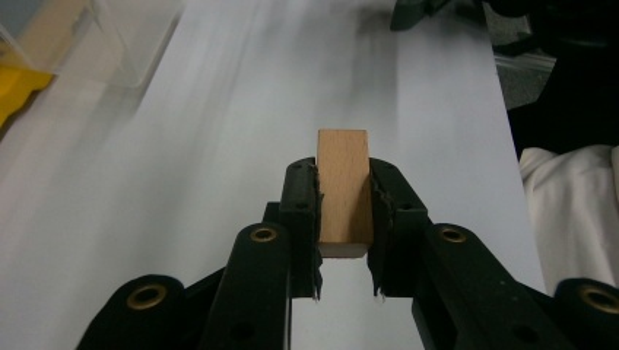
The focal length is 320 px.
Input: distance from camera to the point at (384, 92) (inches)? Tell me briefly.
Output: About 10.5 inches from the camera.
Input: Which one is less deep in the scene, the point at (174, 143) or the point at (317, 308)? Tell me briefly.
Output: The point at (317, 308), by the look of it.
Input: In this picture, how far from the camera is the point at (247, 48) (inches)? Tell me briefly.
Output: Maybe 10.7 inches.
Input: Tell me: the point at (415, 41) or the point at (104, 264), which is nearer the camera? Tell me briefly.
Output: Pretty sure it's the point at (104, 264).
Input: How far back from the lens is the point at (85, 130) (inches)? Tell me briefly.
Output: Roughly 8.7 inches.
